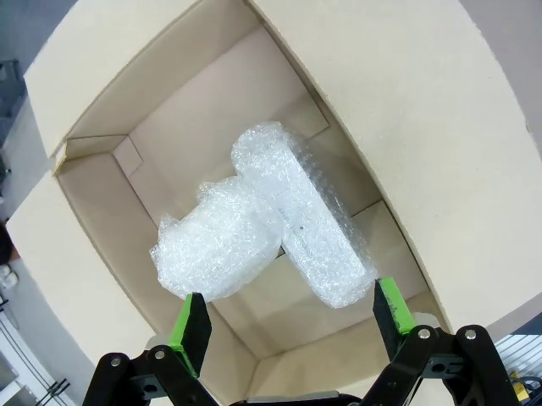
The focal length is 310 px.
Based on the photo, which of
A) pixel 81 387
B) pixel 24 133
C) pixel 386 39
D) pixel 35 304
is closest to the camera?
pixel 386 39

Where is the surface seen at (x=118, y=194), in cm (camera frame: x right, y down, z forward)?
(-17.9, -1.4, 33.3)

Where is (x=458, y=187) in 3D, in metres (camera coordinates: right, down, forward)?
(0.128, -0.013, 0.181)

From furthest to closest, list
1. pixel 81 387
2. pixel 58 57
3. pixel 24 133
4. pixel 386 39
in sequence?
pixel 81 387, pixel 24 133, pixel 58 57, pixel 386 39

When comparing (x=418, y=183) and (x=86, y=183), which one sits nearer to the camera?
(x=418, y=183)

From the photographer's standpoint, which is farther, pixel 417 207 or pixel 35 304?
pixel 35 304

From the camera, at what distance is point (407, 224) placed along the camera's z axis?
0.650 feet

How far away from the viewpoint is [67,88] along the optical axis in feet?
0.76

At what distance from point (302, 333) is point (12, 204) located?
242.8cm

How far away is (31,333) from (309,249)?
328.4cm

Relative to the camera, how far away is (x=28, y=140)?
5.025 ft

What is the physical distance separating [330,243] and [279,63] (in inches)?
7.11

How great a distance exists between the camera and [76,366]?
2087 millimetres

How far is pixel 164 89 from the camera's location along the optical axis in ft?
0.97

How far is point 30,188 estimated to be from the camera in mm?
1635

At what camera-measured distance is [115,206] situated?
32.2 cm

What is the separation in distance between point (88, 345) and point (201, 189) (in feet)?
0.88

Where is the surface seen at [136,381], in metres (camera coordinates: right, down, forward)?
(-0.045, 0.060, 0.086)

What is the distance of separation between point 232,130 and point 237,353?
0.28 m

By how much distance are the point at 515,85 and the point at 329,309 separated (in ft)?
1.09

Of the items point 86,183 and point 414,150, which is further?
point 86,183

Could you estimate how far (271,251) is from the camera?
0.705ft

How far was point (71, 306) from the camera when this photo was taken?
0.29 metres
